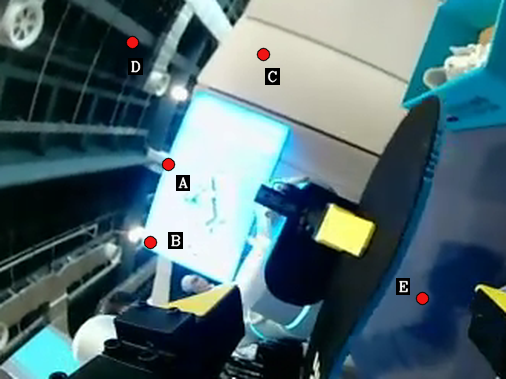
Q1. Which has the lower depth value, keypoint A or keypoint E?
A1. Keypoint E

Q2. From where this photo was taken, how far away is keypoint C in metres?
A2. 2.07 m

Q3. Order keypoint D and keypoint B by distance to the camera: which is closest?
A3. Keypoint B

